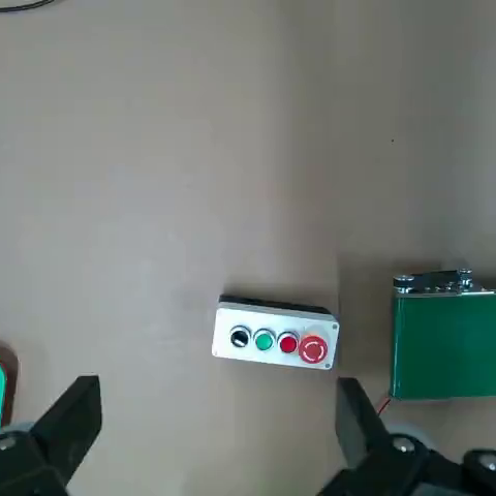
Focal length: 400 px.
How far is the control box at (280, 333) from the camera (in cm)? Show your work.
Physical size ~ 16.8 cm
Edges: (215, 325), (336, 340)
Apparent size = sqrt((336 - 215)**2 + (340 - 325)**2) = 122 px
Distance from the camera = focal length * physical size / apparent size = 400 * 16.8 / 122 = 55.1 cm
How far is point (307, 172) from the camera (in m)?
0.580
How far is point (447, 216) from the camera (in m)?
0.594
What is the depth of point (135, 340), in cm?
62.2
